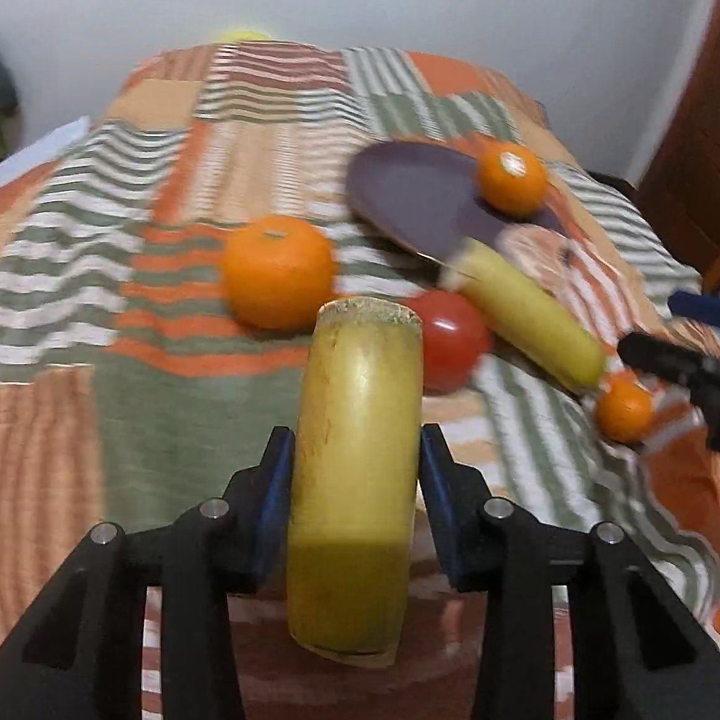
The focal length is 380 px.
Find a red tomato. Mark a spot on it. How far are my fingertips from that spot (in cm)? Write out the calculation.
Where the fingertips would meet: pixel (358, 438), depth ~ 13.1 cm
Red tomato: pixel (455, 332), depth ~ 17.1 cm
Ahead = object depth - fingertip depth = 17.1 - 13.1 = 4.0 cm
Right of the fingertips ~ 4.4 cm
Down from the fingertips ~ -3.8 cm
Straight-line distance = sqrt(ahead**2 + right**2 + down**2) = sqrt(4.0**2 + 4.4**2 + (-3.8)**2) = 7.1 cm
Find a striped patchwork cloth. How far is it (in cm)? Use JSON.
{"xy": [82, 379], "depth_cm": 14.4}
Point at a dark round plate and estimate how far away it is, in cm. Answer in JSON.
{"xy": [417, 192], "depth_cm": 29.7}
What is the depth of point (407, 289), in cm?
23.3
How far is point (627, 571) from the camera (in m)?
0.051
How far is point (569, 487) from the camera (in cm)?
16.1
